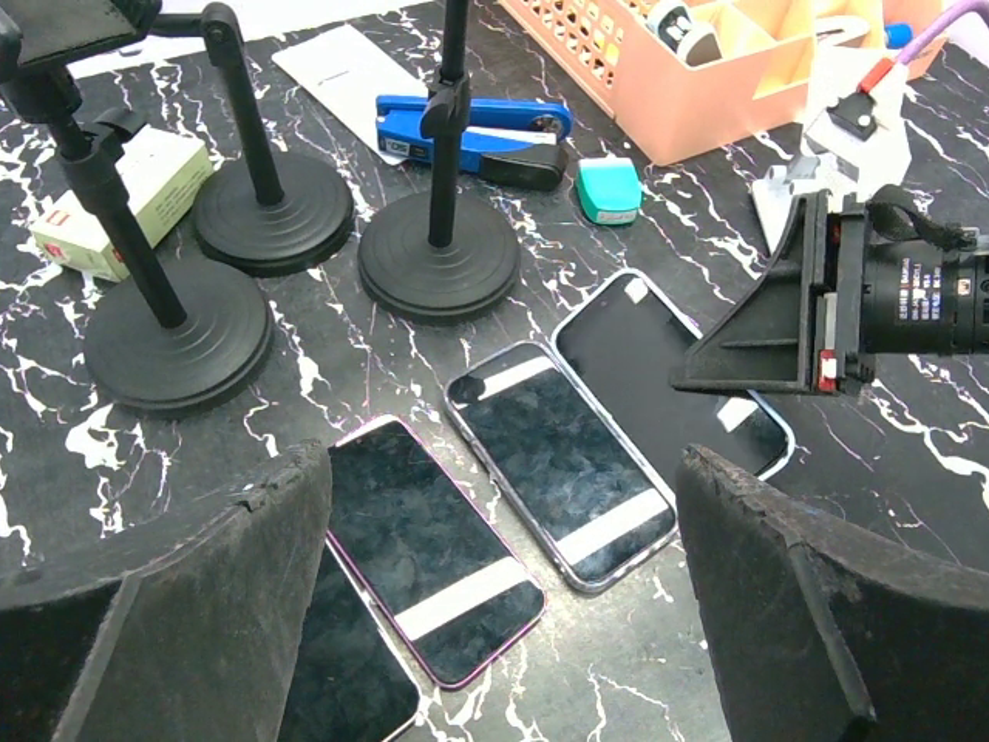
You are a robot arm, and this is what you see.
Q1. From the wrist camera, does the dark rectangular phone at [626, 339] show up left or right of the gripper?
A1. right

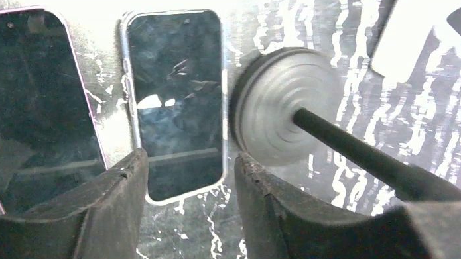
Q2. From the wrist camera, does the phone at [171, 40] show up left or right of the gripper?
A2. left

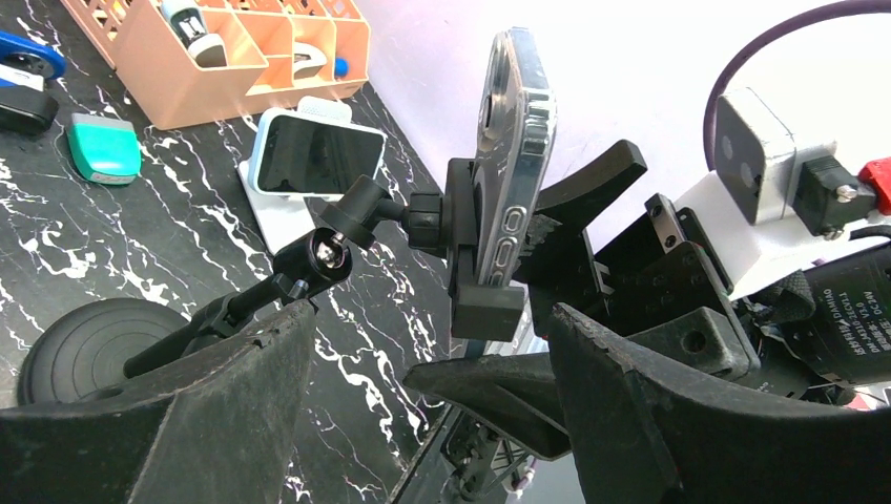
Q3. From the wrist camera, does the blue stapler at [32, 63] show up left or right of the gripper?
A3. left

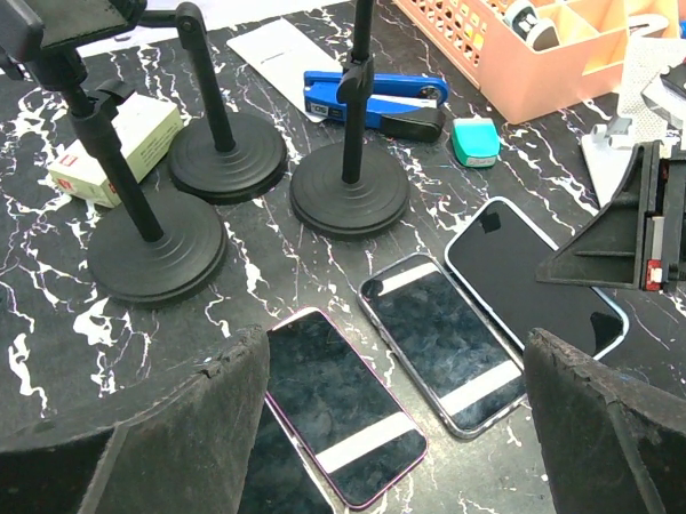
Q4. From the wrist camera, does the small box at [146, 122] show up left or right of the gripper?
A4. left

